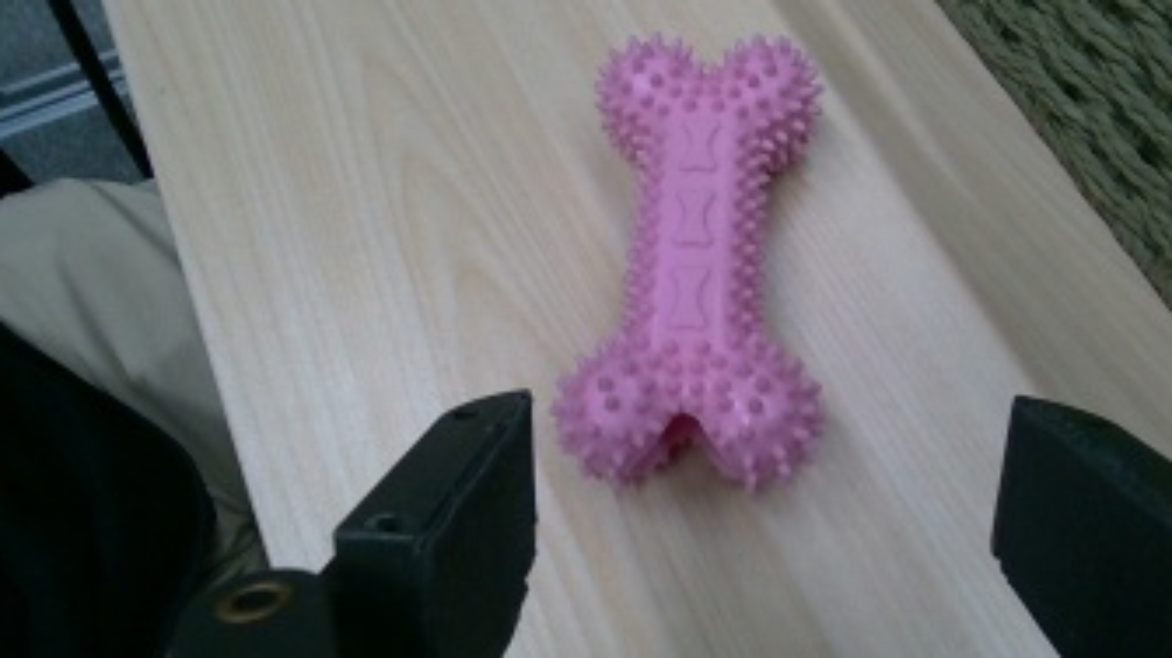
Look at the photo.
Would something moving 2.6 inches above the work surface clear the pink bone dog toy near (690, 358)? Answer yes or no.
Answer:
yes
